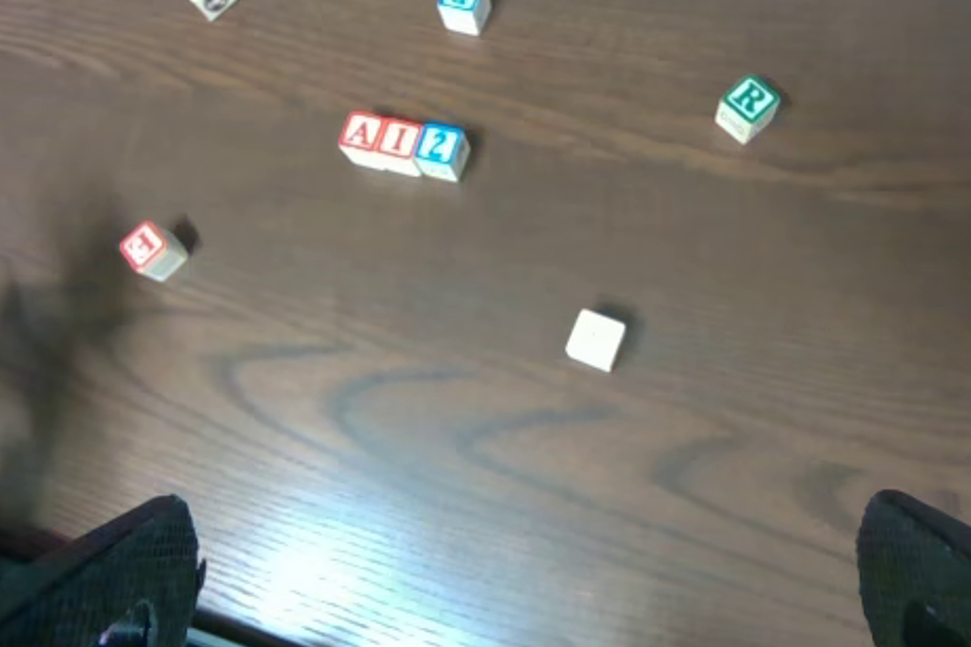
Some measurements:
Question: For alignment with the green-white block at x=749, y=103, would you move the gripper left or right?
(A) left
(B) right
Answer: (B)

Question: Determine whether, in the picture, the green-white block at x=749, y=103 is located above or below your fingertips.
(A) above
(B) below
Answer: (A)

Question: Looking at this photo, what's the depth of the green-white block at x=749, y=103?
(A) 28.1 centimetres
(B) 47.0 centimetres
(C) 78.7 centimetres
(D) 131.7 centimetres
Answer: (B)

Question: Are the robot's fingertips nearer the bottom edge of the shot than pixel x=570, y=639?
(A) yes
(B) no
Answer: (B)

